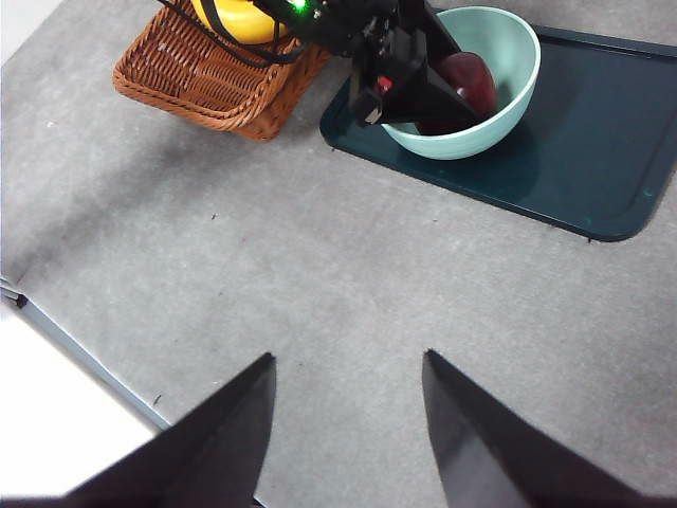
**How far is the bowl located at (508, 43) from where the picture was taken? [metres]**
0.344 m.

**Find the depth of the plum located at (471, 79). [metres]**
0.321 m.

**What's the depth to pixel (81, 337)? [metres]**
0.413 m.

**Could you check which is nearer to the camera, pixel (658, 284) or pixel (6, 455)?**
Pixel (658, 284).

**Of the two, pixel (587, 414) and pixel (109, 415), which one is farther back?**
Pixel (109, 415).

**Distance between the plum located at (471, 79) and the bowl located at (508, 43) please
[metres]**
0.052 m.

